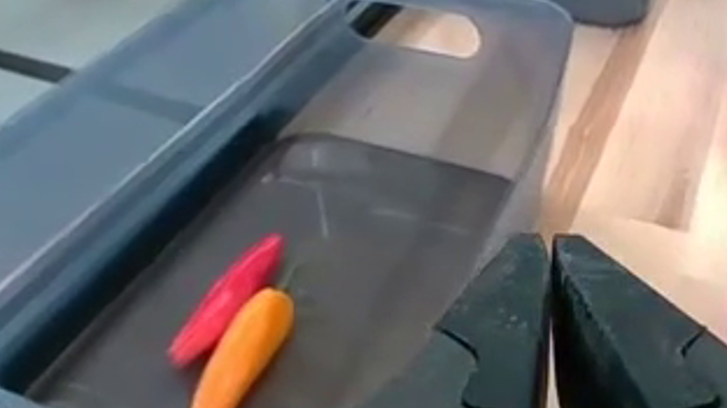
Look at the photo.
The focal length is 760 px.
Q1. At what distance from the camera does the spot at pixel (40, 159) appear? In inches, please.
A1. 9.6

Q2. How far is the spot at pixel (644, 10) from where the picture was taken? In inches, please.
A2. 15.4

Q3. Distance, the spot at pixel (681, 243) to the spot at pixel (40, 159)? In inches, please.
A3. 8.7

Q4. What is the depth value of the spot at pixel (474, 297)? In inches, please.
A4. 3.2

